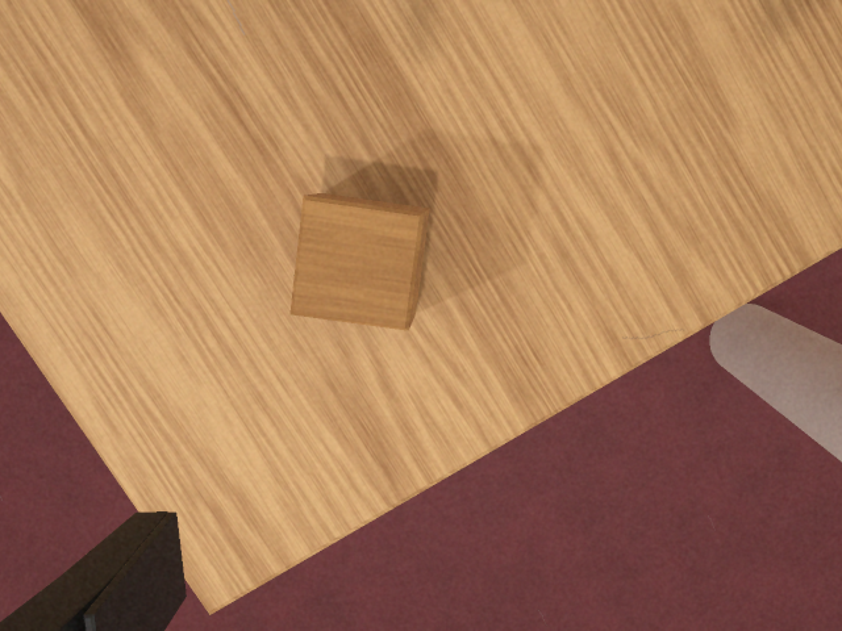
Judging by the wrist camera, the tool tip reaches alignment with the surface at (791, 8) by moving up.
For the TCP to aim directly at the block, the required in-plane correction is 4.7 cm left and 0.5 cm up.
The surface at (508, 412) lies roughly 23.8 cm from the fingertips.
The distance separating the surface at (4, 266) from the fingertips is 29.4 cm.
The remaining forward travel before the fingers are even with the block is 19.4 cm.
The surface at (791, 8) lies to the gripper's right.
